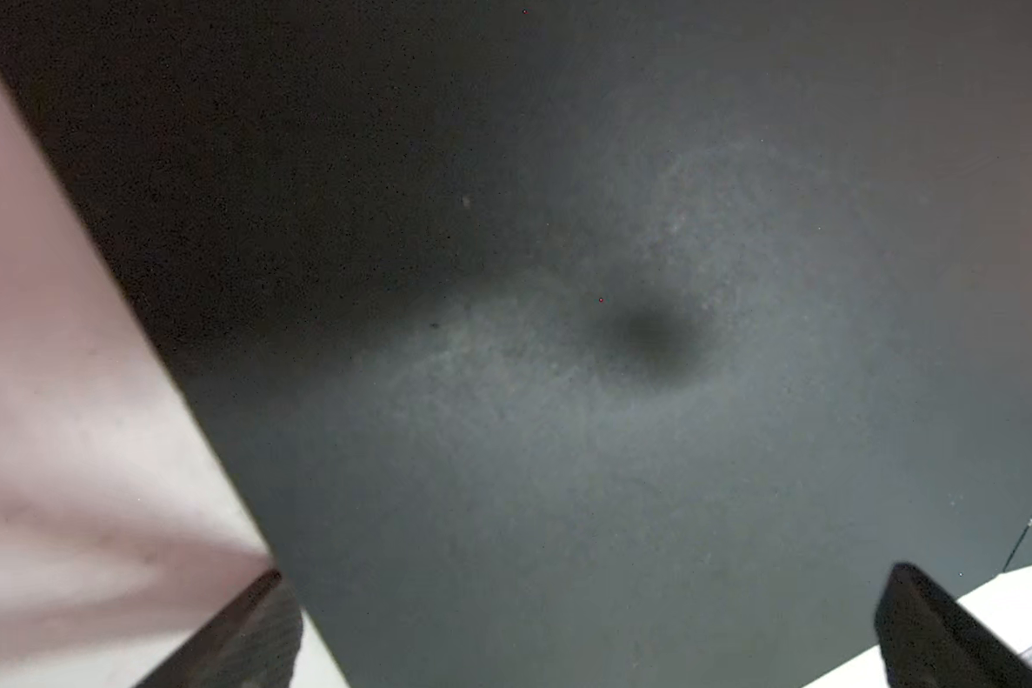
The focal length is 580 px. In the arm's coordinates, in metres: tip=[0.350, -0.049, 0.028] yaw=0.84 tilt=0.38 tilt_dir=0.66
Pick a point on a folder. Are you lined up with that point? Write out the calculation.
Folder: pixel (554, 124)
Where the gripper would land: (536, 515)
Offset right in the picture: about 0.005 m
Offset up in the picture: about 0.070 m
Picture right, in the arm's axes = (cos(yaw), sin(yaw)) = (cos(0.84), sin(0.84)) = (0.667, 0.745)
Picture up, in the arm's axes = (-sin(yaw), cos(yaw)) = (-0.745, 0.667)
Move = offset right * picture right + offset up * picture up = 0.005 * (0.667, 0.745) + 0.070 * (-0.745, 0.667) = (-0.049, 0.050) m
Goal = tip + move = (0.350, -0.049) + (-0.049, 0.050) = (0.301, 0.001) m
Distance to move = sqrt((-0.049)^2 + 0.050^2) = 0.070 m
Lined up (within 0.02 m)? 0.070 >= 0.02, so no
